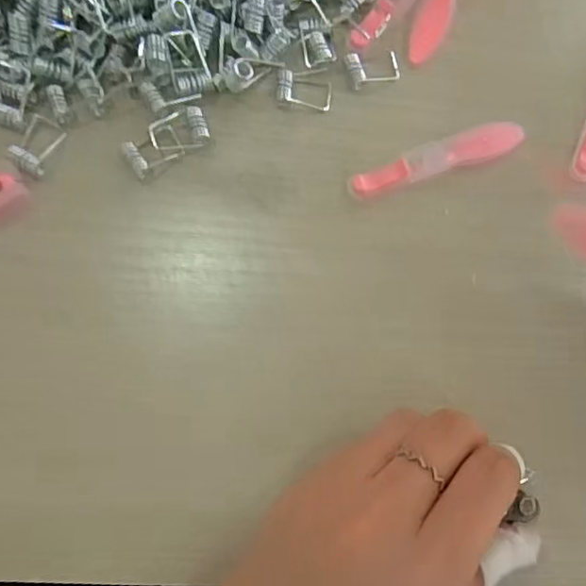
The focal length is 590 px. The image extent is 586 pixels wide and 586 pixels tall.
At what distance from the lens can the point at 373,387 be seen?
9.30 inches

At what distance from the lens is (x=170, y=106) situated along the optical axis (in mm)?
263

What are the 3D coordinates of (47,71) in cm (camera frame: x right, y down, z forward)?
(-9.2, -8.5, 26.5)

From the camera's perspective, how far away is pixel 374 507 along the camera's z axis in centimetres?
16.7

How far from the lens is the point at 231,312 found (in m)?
0.25

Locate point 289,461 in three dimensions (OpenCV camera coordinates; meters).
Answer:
(-0.001, 0.067, 0.233)

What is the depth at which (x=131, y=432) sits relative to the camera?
244mm

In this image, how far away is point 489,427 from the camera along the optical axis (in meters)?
0.23

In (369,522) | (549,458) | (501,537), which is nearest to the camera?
(369,522)

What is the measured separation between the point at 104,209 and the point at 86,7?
0.08 m

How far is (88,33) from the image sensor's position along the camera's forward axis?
264 millimetres

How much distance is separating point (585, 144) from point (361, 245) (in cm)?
10.6

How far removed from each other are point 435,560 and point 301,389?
0.326ft

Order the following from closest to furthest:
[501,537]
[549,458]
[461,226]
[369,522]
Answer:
[369,522]
[501,537]
[549,458]
[461,226]

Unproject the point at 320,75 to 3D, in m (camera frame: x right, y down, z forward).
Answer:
(0.014, -0.091, 0.264)

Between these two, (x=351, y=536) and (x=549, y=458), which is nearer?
(x=351, y=536)

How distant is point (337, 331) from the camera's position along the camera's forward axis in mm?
243

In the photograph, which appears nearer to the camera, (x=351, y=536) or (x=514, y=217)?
(x=351, y=536)

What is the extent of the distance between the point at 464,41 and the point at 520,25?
0.092 feet

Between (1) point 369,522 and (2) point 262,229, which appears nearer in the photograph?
(1) point 369,522

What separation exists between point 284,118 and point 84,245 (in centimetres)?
9.6

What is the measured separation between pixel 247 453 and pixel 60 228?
11.5 cm

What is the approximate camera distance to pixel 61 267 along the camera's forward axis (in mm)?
257
